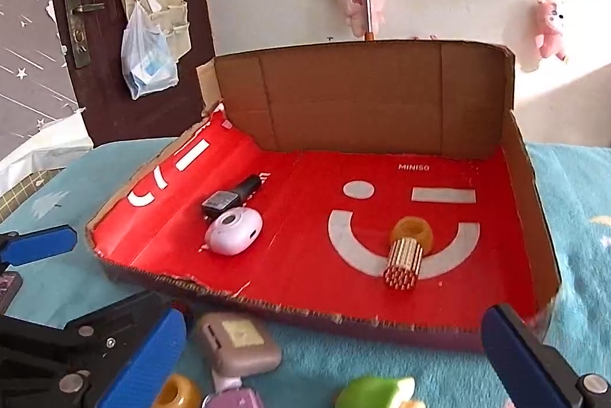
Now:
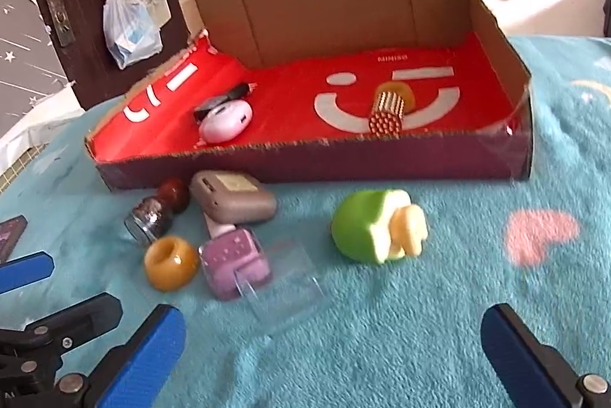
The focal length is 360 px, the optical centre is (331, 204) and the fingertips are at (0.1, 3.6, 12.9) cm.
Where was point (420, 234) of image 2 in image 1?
out of view
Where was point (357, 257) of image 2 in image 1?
out of view
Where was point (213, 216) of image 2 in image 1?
[218, 369]
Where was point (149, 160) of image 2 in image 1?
[152, 278]
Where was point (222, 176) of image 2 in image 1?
[228, 323]
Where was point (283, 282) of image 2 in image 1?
out of view
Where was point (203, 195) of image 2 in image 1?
[208, 346]
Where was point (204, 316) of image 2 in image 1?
out of view
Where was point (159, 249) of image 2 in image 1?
[164, 390]
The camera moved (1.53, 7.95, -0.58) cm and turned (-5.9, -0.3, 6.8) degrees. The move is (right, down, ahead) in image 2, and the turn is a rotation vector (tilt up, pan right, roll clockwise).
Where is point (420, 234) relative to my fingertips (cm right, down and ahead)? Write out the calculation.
Match in image 1: out of view, so can't triangulate
Estimated depth: about 17.6 cm
Right of the camera = (x - centre x) * depth / focal length = (420 - 331) * 17.6 / 360 = 4.4 cm
Down from the camera = (y - centre y) * depth / focal length = (234 - 204) * 17.6 / 360 = 1.5 cm
Offset = (right, down, depth) - fingertips = (4.4, 1.5, 17.6) - (0.1, 3.6, 12.9) = (4.3, -2.1, 4.7) cm
Between the fingers? no
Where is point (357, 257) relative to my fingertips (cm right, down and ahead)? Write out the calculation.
Match in image 1: out of view, so can't triangulate
Estimated depth: about 18.2 cm
Right of the camera = (x - centre x) * depth / focal length = (357 - 331) * 18.2 / 360 = 1.3 cm
Down from the camera = (y - centre y) * depth / focal length = (257 - 204) * 18.2 / 360 = 2.7 cm
Offset = (right, down, depth) - fingertips = (1.3, 2.7, 18.2) - (0.1, 3.6, 12.9) = (1.2, -0.9, 5.3) cm
Between the fingers? no
